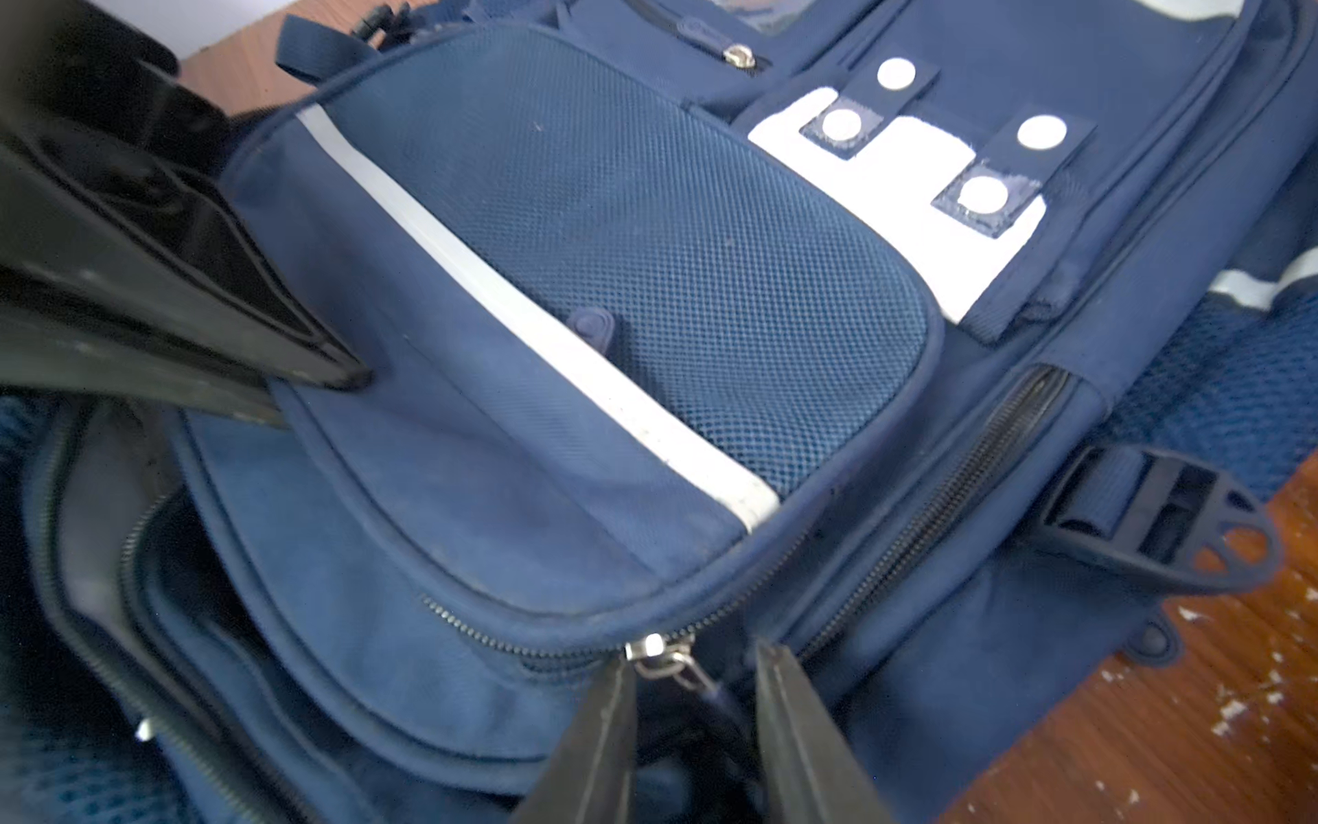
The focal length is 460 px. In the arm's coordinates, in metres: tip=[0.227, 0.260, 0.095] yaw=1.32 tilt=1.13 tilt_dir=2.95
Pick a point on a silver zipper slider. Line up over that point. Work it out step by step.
Silver zipper slider: at (653, 649)
Going straight down, the gripper lands at: (664, 670)
Gap right in the picture ≈ -0.002 m
Gap up in the picture ≈ 0.003 m
Picture right, in the arm's axes = (cos(yaw), sin(yaw)) = (cos(1.32), sin(1.32)) = (0.248, 0.969)
Picture up, in the arm's axes = (-sin(yaw), cos(yaw)) = (-0.969, 0.248)
Move = gap right * picture right + gap up * picture up = -0.002 * (0.248, 0.969) + 0.003 * (-0.969, 0.248) = (-0.003, -0.001) m
Goal = tip + move = (0.227, 0.260) + (-0.003, -0.001) = (0.224, 0.259) m
Length of the move = sqrt((-0.003)^2 + (-0.001)^2) = 0.003 m
Lined up before the move (within 0.02 m)? 0.003 < 0.02, so yes
